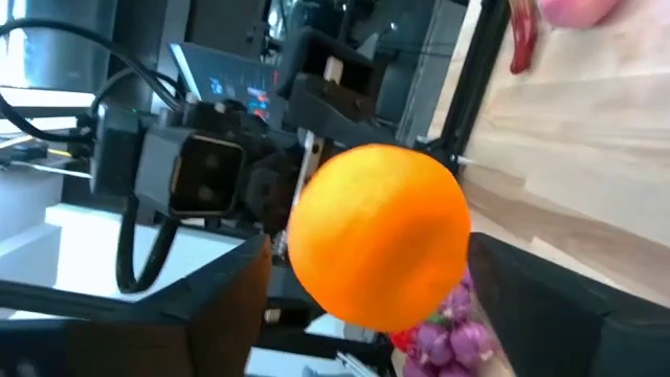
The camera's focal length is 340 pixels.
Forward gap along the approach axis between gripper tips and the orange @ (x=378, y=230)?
0.5 in
